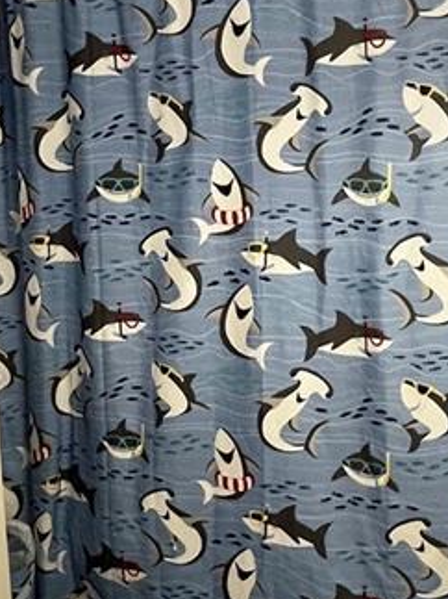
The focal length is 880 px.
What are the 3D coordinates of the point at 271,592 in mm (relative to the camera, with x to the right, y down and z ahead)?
(119, 752, 2316)

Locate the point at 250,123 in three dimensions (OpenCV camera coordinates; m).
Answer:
(0.06, -0.41, 2.04)

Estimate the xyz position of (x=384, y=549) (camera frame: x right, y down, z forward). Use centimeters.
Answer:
(39, 61, 222)

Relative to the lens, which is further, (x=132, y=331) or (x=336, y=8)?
(x=132, y=331)

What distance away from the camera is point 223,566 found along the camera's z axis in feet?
7.68

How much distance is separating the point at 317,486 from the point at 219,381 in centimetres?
35

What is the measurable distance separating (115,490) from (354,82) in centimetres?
124

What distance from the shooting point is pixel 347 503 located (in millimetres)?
2210

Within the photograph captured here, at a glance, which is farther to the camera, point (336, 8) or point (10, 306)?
point (10, 306)

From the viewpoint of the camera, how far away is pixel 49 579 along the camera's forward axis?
2513 mm

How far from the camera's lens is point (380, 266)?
2.03 metres

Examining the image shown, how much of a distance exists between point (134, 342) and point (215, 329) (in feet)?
0.77

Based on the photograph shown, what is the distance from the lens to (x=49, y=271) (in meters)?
2.29

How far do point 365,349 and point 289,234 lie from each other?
32 centimetres

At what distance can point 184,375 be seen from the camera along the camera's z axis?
88.1 inches

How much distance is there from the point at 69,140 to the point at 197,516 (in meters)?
1.03

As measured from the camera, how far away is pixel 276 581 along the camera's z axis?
2304 mm

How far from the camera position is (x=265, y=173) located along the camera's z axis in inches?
80.8

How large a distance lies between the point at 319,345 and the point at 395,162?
468 mm

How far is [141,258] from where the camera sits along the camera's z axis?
2210mm
